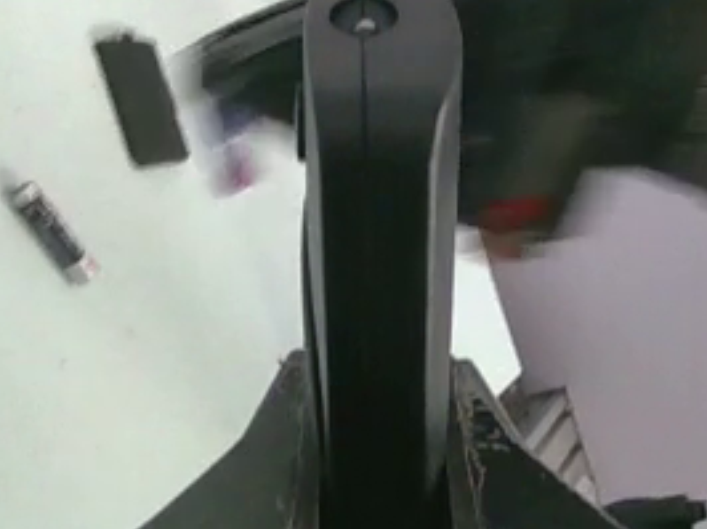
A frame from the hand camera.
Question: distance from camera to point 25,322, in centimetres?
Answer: 36.5

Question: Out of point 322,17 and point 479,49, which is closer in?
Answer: point 322,17

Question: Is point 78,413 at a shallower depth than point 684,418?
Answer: yes

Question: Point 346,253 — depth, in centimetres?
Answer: 8.3

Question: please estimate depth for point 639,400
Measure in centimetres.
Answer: 83.0

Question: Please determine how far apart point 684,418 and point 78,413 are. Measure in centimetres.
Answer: 57.5

